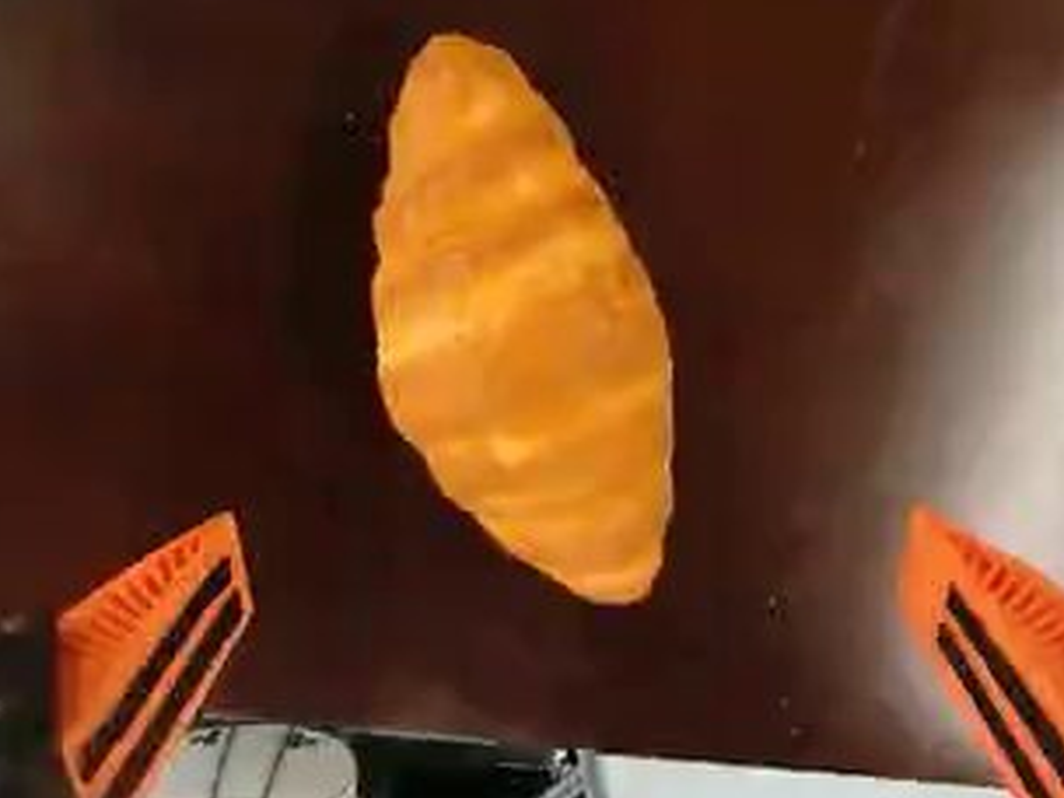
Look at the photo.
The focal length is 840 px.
Side to side, the width of the croissant at x=519, y=320 is about 6 cm.
A ruler laid along the croissant at x=519, y=320 would read about 11 cm.
Seen from the camera, the croissant at x=519, y=320 lies at a depth of 18 cm.
